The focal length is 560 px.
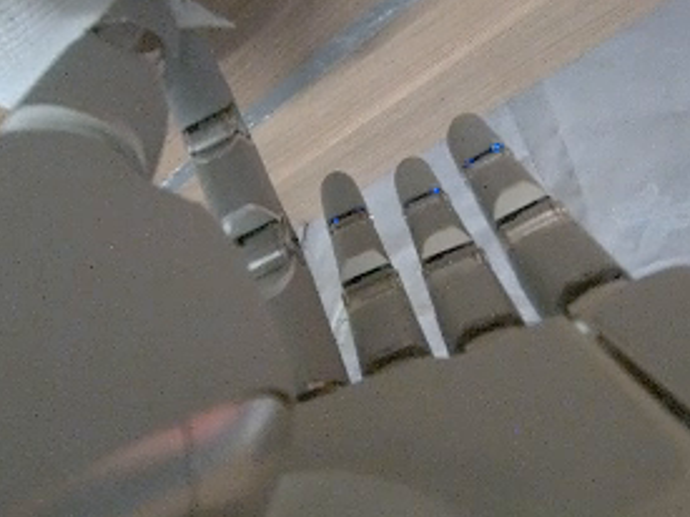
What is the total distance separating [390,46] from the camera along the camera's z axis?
22.5cm

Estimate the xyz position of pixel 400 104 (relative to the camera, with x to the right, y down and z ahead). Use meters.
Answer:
(0.030, -0.079, 0.308)

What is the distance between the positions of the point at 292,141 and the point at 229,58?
0.357 feet

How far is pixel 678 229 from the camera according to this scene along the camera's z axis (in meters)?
0.369

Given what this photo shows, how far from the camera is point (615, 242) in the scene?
390mm

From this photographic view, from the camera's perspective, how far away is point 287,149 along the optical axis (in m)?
0.291

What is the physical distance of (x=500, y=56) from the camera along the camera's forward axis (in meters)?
0.312

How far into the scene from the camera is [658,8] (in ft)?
1.212

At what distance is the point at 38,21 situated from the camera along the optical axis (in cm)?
10.4

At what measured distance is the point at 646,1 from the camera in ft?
1.131

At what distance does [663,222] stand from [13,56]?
38.2 centimetres

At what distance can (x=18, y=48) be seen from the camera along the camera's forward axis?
0.108 meters

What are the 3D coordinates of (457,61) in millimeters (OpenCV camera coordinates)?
(58, -94, 286)

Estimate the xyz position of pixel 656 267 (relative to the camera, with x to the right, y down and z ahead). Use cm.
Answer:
(20.3, 0.4, 37.7)
